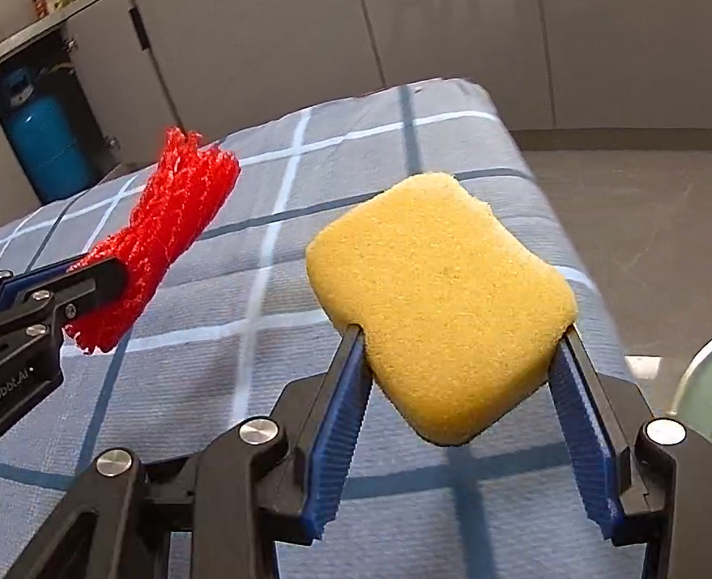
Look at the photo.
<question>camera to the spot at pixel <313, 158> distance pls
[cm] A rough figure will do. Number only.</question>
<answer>42</answer>
